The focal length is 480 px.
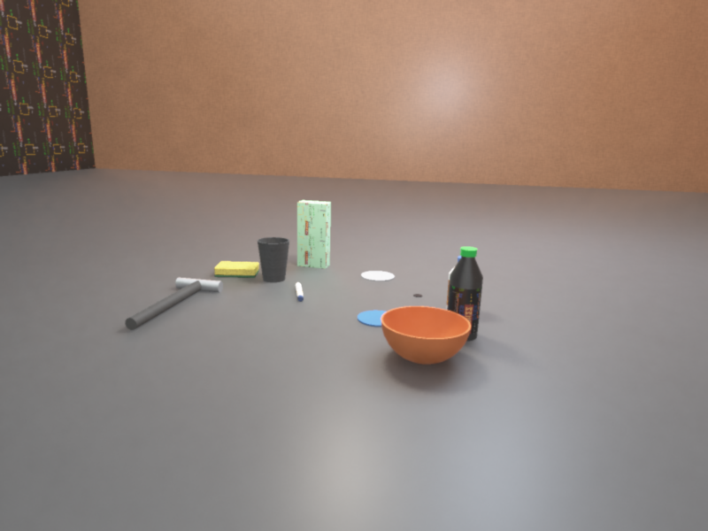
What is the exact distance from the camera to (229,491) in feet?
1.671

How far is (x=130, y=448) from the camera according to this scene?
1.884ft

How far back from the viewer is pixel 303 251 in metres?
1.392

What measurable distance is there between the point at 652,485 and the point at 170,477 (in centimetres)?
53.6

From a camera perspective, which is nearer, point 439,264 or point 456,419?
point 456,419

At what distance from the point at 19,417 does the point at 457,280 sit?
703mm

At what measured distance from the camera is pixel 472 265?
0.888 meters

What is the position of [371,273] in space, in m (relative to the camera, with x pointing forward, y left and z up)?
(1.343, -0.048, -0.021)

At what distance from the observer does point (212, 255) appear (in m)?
1.502

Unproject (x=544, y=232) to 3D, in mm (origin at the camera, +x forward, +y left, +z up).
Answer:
(2071, -821, 143)

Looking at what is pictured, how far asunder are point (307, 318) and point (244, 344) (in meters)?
0.173

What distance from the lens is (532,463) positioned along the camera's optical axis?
56.9 centimetres

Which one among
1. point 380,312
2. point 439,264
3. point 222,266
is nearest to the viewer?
point 380,312

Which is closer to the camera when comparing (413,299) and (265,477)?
(265,477)

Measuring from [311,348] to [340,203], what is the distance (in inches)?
79.05

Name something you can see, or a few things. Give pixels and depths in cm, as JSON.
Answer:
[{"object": "hammer", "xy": [173, 299], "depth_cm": 103.1}, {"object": "bottle", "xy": [466, 289], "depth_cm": 88.6}, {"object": "coaster", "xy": [377, 276], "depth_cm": 131.0}, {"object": "bowl", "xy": [425, 327], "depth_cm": 89.8}]

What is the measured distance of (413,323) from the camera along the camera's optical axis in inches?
35.42

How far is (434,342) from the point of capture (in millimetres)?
758
